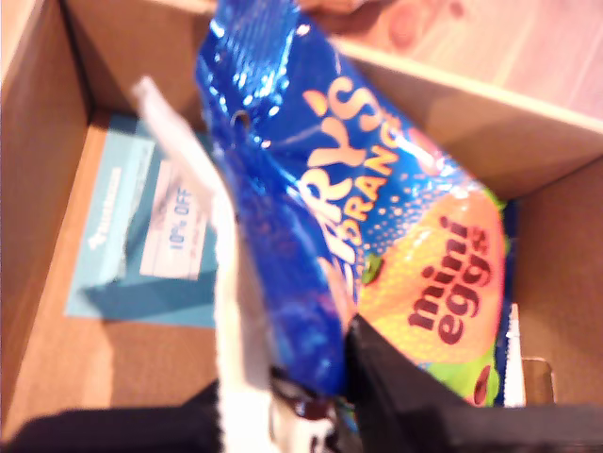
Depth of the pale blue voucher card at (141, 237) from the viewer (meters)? approx. 0.161 meters
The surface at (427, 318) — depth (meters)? approx. 0.148 meters
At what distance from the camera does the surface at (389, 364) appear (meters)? approx. 0.094 meters
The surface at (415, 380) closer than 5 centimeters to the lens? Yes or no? no
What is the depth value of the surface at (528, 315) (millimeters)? approx. 200 millimeters
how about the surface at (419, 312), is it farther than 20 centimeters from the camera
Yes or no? no
